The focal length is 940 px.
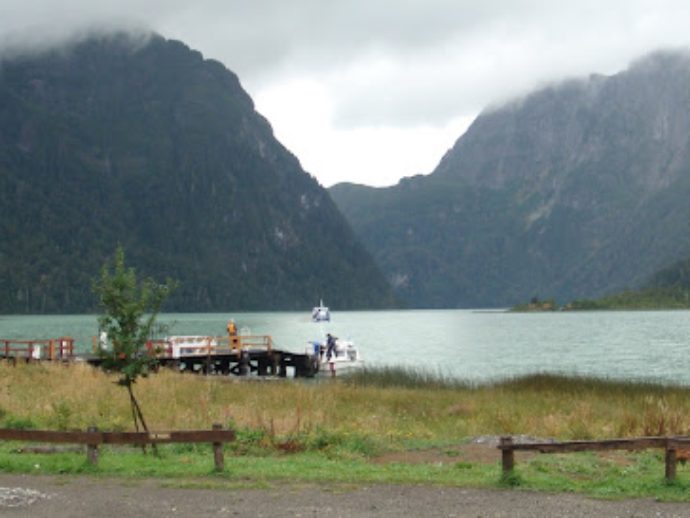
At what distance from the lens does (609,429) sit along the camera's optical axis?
24321 mm

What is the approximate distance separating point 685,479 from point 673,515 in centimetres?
295

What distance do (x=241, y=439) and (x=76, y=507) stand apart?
297 inches

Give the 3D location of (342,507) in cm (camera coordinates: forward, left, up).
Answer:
(1391, 4, -366)

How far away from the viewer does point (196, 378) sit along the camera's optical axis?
45760 millimetres

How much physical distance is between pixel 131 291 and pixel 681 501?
13.2 meters

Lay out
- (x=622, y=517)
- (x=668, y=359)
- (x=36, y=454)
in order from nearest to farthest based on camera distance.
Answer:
(x=622, y=517), (x=36, y=454), (x=668, y=359)

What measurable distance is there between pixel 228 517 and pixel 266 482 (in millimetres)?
2936

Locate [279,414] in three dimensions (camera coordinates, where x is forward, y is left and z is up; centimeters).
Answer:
(2690, 185, -442)

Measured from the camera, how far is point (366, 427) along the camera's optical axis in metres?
25.2

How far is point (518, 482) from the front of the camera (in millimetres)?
15612

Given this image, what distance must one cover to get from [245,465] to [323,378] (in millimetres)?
38340

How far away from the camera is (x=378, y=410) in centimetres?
3152

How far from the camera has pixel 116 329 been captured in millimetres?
21737

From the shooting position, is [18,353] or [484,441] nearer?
[484,441]

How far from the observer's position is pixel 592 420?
26692 mm

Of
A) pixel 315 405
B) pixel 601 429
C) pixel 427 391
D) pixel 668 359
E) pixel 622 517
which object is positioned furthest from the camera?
pixel 668 359

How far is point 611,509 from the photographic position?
44.2 ft

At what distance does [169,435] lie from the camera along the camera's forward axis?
1703 cm

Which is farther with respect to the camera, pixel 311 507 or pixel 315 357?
pixel 315 357

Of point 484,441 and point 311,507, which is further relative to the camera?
point 484,441

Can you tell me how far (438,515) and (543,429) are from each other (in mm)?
13202

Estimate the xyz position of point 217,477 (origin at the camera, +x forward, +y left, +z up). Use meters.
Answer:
(16.81, 2.26, -3.86)
